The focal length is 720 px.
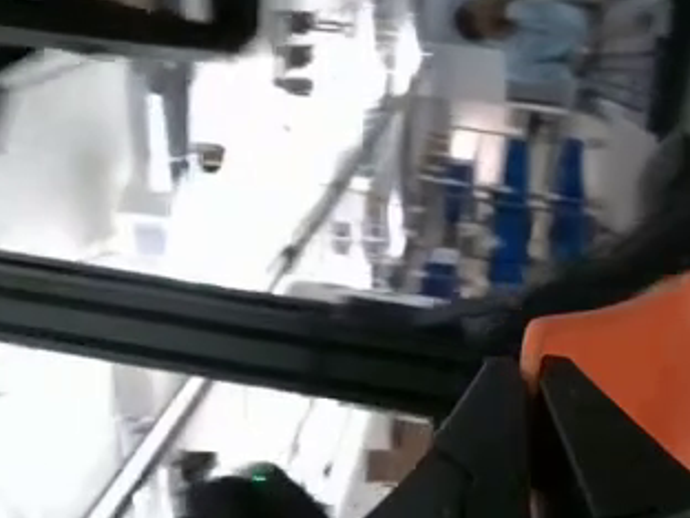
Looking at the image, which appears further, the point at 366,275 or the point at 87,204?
the point at 366,275

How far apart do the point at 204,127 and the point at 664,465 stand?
12.243ft

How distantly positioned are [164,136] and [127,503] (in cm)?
168.2

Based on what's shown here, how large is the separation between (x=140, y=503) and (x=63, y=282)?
3.343 meters

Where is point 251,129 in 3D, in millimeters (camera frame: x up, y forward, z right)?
(677, 3872, -473)

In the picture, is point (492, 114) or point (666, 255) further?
point (492, 114)

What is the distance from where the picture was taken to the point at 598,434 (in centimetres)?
7.5

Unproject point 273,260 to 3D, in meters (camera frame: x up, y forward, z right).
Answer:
(-0.007, 4.106, -0.382)

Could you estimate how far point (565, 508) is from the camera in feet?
0.228

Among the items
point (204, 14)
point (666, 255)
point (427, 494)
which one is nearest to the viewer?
point (427, 494)

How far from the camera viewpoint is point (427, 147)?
405.6 centimetres

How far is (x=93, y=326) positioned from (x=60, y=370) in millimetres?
3232

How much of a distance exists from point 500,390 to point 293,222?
4089 millimetres

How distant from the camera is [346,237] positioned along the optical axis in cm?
422.4

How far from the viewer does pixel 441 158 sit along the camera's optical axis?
13.270 ft

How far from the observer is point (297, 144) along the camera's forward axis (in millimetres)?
4112

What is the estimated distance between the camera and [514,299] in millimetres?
311

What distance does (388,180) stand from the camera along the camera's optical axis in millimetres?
4144

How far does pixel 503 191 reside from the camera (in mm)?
3960

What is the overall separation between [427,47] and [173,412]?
2.303m

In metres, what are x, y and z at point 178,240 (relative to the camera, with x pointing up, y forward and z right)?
(0.091, 3.664, -0.799)

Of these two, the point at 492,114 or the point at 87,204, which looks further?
the point at 492,114

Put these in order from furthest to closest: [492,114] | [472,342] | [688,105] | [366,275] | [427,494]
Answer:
[366,275] → [492,114] → [688,105] → [472,342] → [427,494]
